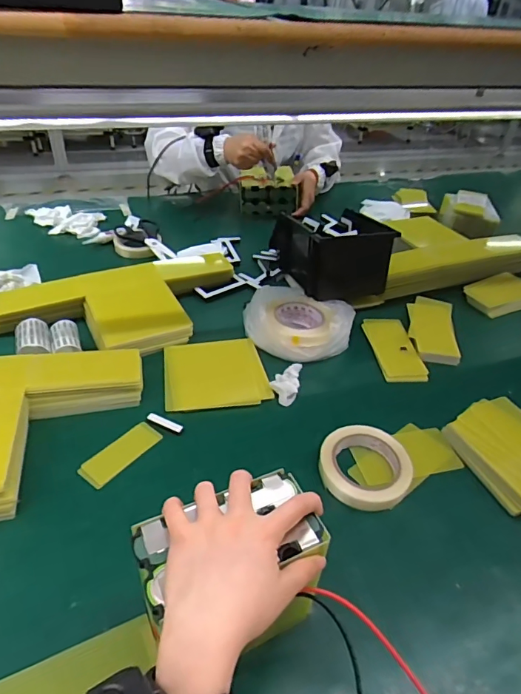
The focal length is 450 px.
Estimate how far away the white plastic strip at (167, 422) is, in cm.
61.9
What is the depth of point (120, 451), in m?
0.577
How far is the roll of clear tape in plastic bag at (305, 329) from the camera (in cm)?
76.7
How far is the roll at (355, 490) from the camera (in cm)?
56.6
